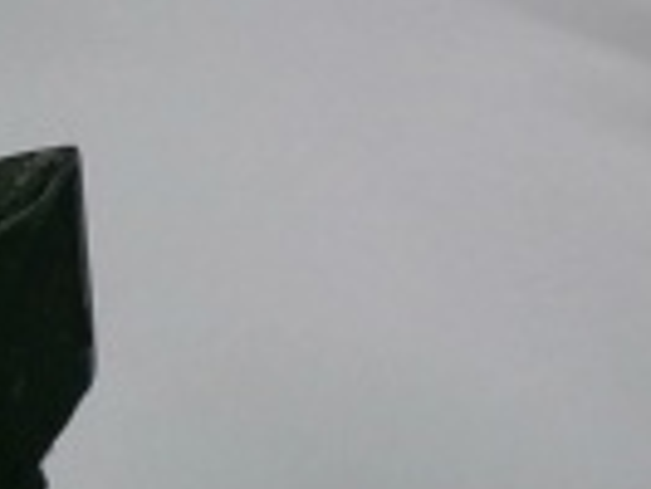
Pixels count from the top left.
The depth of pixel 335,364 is 244 millimeters.
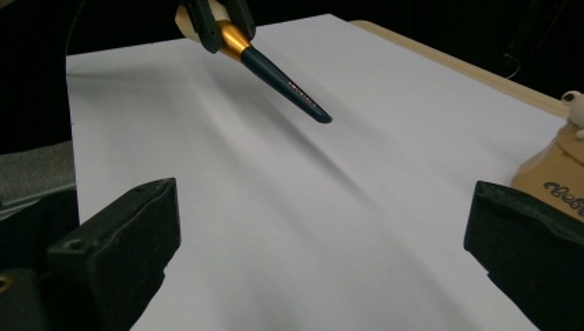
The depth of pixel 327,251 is 220 millimeters.
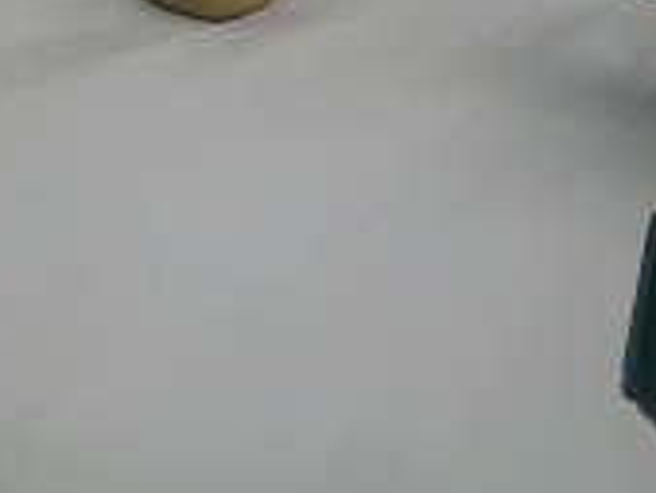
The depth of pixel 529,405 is 248 millimeters.
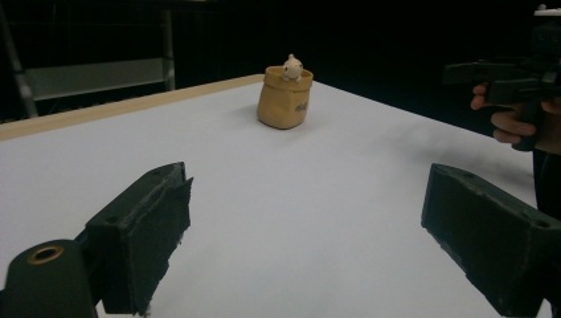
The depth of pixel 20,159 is 287 millimeters.
